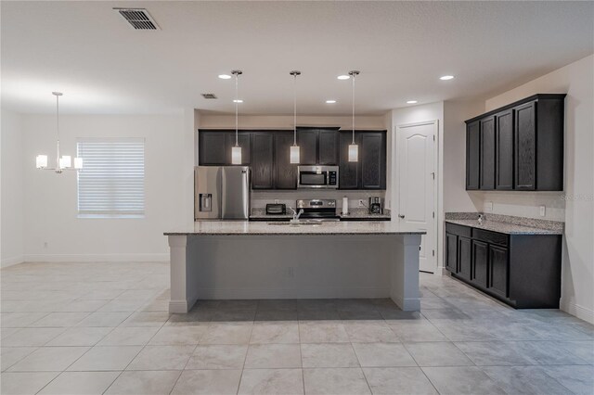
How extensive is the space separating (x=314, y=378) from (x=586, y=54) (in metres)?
4.07

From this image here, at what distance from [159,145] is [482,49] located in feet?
18.2

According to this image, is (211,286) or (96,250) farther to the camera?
(96,250)

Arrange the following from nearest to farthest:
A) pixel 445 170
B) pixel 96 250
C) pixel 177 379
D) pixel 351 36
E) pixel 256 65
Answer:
pixel 177 379 → pixel 351 36 → pixel 256 65 → pixel 445 170 → pixel 96 250

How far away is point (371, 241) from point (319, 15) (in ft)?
8.78

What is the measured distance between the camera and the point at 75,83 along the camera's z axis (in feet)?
15.7

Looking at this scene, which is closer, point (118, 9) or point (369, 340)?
point (118, 9)

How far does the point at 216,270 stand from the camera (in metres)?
4.45

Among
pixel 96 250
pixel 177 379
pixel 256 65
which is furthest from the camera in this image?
pixel 96 250

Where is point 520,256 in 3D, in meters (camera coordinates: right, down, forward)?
(2.52, 0.67, 4.11)

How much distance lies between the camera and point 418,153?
6012 millimetres

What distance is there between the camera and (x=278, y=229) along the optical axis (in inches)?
154

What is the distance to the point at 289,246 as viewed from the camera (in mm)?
4445

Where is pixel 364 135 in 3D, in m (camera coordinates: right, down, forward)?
(1.22, -1.12, 6.60)

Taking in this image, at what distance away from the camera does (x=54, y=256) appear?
6.87 metres

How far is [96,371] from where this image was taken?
8.98 ft

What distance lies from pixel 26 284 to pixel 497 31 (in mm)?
6604

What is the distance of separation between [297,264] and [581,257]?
3072 mm

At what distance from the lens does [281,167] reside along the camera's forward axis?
6.59 m

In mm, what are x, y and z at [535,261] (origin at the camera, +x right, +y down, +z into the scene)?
(2701, 732, 4121)

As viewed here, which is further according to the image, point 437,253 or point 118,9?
point 437,253

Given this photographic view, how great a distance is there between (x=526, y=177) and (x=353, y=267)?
7.54 feet

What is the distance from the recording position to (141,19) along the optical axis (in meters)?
2.92
